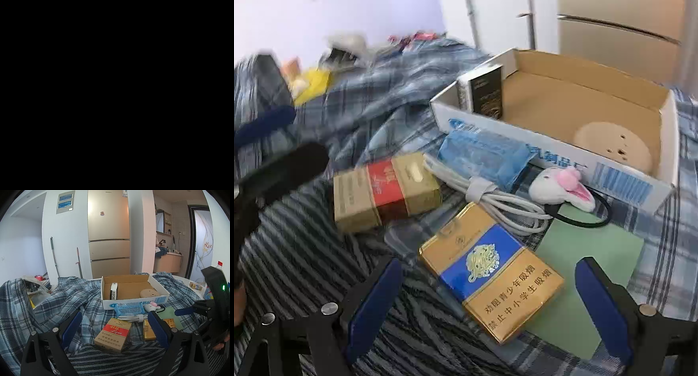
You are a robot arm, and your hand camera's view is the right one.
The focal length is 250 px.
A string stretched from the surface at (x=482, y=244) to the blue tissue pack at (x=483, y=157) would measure 3 in.
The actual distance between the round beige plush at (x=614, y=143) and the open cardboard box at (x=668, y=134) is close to 3 in.
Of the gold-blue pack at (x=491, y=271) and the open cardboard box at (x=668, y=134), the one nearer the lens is the gold-blue pack.
